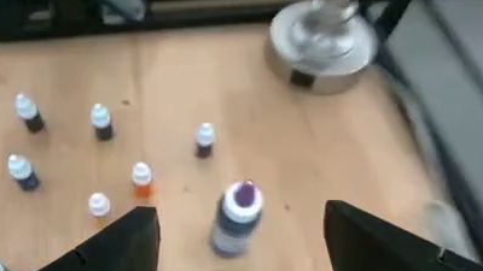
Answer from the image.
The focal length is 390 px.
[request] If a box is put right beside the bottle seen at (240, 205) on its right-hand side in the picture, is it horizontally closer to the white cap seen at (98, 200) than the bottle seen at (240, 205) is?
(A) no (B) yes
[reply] A
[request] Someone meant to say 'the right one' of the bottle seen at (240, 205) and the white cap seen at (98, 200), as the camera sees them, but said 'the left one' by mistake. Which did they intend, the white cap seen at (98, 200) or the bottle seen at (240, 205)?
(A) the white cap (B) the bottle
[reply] B
